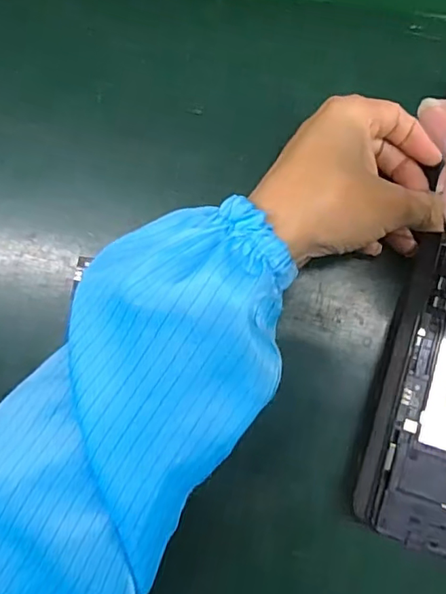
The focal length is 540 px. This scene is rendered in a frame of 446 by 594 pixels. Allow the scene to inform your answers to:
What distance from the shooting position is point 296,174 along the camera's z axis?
231mm

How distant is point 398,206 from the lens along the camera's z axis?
23.5 cm

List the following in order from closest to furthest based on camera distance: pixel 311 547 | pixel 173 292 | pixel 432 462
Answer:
pixel 173 292 < pixel 432 462 < pixel 311 547

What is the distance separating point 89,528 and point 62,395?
2.05 inches

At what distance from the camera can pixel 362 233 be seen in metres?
0.236

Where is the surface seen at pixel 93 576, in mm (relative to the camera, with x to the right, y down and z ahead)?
(-49, 106, 240)

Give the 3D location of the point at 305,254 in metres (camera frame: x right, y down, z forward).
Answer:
(0.038, -0.020, 0.238)

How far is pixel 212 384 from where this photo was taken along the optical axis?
0.216 m

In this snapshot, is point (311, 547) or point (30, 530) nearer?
point (30, 530)

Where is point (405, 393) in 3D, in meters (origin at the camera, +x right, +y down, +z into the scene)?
(0.091, 0.046, 0.268)

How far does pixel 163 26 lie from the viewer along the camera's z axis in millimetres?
318

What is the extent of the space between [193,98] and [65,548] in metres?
0.231

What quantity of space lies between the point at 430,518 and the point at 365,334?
0.091m

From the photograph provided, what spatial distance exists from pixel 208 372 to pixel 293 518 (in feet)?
0.399

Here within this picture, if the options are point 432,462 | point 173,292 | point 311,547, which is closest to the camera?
point 173,292

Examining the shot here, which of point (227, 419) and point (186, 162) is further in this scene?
point (186, 162)

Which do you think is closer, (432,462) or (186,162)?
(432,462)

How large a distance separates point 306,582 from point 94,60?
311 millimetres

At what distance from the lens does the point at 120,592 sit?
0.806ft

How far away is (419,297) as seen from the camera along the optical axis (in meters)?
0.272

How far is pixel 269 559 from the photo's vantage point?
0.292m

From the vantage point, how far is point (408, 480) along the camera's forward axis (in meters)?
0.266

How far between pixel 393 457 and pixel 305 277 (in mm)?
101
